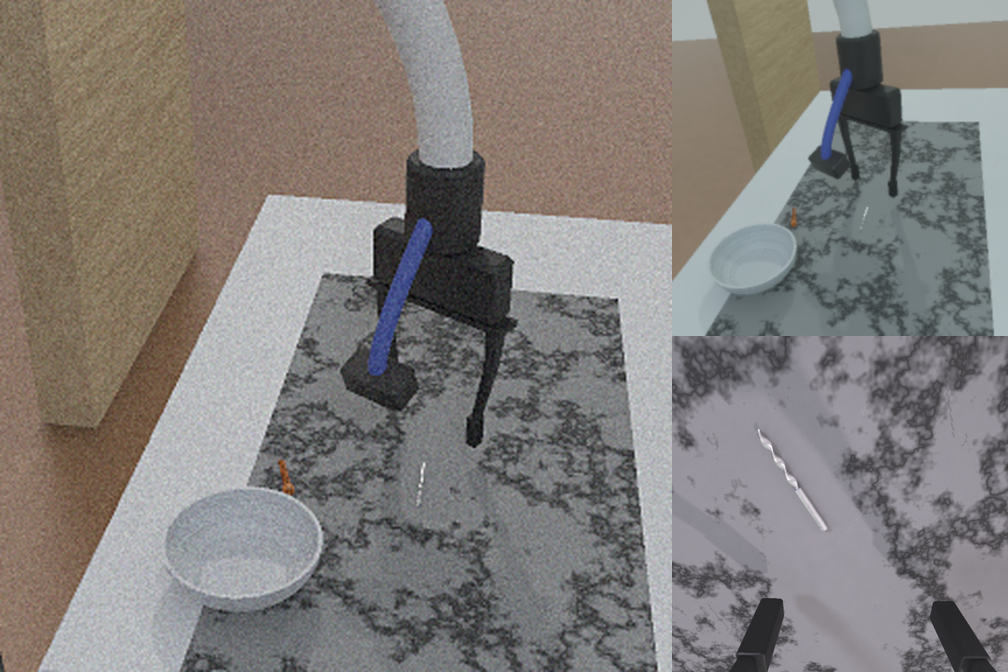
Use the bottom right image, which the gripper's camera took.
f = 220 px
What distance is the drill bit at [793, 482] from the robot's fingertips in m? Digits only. 0.068
